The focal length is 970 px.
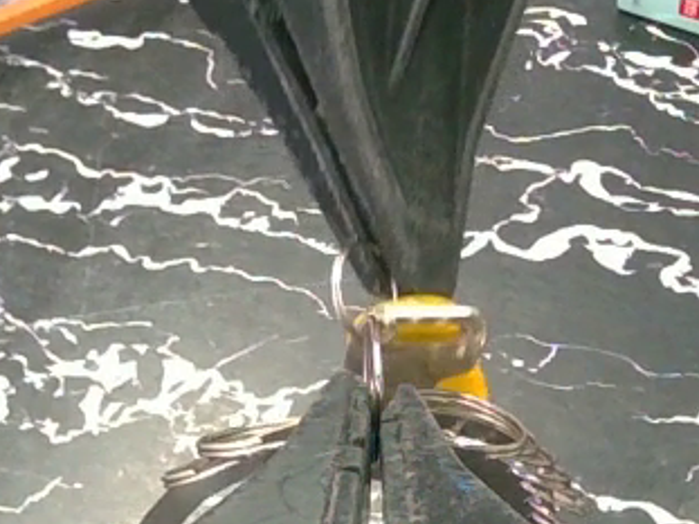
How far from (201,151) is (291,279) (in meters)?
0.10

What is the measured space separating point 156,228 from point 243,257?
0.169 ft

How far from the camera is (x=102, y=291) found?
1.507ft

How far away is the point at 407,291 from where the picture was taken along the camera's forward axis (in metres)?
0.17

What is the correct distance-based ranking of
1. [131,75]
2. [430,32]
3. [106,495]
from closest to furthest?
[430,32]
[106,495]
[131,75]

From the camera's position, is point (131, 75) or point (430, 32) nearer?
point (430, 32)

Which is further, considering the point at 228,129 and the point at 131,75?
the point at 131,75

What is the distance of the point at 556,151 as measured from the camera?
471 millimetres

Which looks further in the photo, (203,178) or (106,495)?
(203,178)

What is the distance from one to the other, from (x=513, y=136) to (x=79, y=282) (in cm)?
22.2

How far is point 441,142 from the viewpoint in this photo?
0.554 feet

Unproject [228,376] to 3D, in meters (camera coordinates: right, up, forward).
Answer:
(-0.051, -0.049, 0.418)

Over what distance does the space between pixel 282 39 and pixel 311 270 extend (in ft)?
0.97

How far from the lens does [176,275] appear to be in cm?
45.9

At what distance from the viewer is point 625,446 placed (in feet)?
1.21

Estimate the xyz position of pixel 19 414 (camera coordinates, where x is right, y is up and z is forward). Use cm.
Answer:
(-14.2, -6.6, 42.3)

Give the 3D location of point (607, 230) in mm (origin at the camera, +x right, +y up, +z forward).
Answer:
(117, 14, 435)

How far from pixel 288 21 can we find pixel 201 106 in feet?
1.29

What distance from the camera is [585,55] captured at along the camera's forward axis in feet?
1.68

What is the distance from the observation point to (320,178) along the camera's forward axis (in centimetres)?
16.3

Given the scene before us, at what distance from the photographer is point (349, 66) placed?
150 mm

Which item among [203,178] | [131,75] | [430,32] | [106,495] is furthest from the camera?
[131,75]

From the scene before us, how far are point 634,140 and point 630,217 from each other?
1.95 inches
